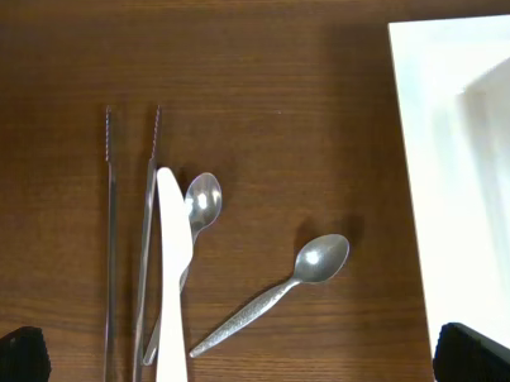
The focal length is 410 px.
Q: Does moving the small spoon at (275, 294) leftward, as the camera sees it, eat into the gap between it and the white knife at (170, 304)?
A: yes
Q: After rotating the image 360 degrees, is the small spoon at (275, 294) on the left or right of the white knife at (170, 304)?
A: right
